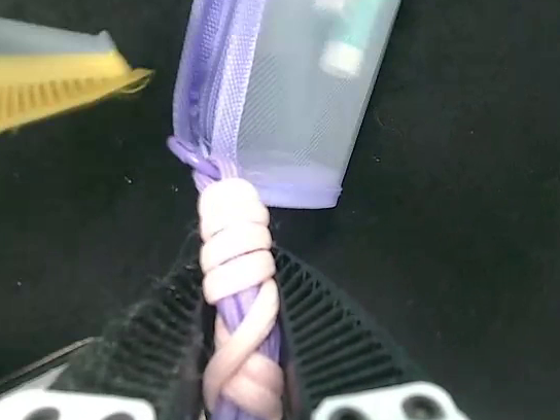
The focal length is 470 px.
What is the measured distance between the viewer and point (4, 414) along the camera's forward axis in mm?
73

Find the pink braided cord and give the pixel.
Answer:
(237, 252)

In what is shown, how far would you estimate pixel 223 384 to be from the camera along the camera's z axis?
101 mm

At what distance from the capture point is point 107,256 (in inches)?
9.36

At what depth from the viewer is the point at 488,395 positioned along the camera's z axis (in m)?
0.288

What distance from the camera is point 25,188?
226 millimetres

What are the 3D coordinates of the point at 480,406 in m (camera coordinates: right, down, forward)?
(0.120, 0.117, 0.288)

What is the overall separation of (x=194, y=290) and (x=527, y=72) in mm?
239

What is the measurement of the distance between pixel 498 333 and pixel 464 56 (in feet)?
0.531

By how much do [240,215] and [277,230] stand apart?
13.8cm

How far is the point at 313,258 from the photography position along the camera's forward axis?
26.0 cm

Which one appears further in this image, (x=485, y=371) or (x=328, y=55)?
(x=485, y=371)

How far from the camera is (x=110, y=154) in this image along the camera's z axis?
0.231 metres

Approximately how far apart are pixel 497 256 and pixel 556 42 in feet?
0.409

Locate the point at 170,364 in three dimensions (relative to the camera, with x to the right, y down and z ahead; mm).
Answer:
(-21, 29, 89)

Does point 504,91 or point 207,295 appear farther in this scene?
point 504,91

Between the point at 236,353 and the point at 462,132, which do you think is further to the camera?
the point at 462,132

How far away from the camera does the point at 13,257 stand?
231 millimetres
